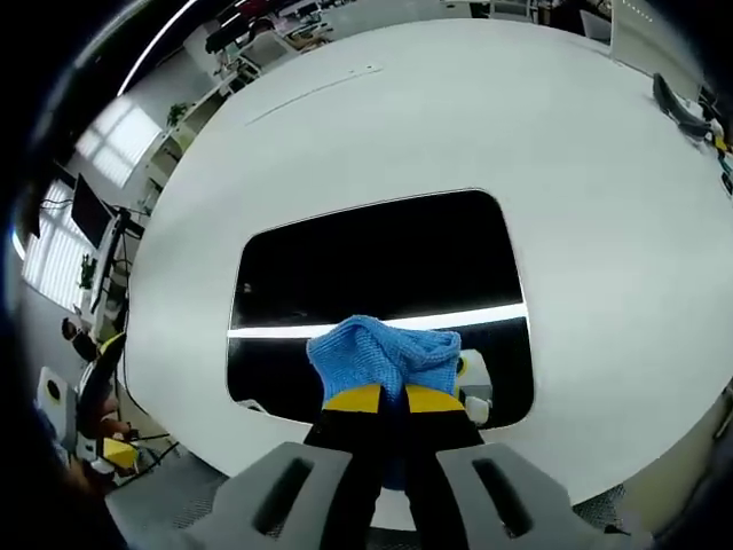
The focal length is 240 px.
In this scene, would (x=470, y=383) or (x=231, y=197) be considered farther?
(x=231, y=197)

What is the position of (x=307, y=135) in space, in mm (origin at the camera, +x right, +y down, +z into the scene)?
(-95, -187, 264)

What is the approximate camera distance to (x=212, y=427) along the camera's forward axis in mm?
158

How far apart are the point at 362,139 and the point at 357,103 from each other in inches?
3.87

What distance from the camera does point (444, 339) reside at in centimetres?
10.8

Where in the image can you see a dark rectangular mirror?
[378,281]

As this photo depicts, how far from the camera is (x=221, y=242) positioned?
237mm

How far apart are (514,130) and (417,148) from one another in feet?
0.344

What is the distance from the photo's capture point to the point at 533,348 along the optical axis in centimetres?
11.6

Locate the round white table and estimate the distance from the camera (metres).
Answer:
[458, 126], 0.197 metres

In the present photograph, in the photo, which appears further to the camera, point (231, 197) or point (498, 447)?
point (231, 197)

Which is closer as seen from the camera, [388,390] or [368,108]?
[388,390]

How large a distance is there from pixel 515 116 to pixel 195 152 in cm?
75.5

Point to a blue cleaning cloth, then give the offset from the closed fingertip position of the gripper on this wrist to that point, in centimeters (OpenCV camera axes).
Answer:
[384, 355], offset (-0.9, -2.0, -2.2)

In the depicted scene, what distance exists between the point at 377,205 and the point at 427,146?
0.272ft

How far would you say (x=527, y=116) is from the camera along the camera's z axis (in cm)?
18.1

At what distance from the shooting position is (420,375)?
10.6 cm

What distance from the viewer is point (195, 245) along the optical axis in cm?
25.9

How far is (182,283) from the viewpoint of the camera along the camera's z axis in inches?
9.51

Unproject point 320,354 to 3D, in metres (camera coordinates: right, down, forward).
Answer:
(-0.033, 0.041, 0.124)
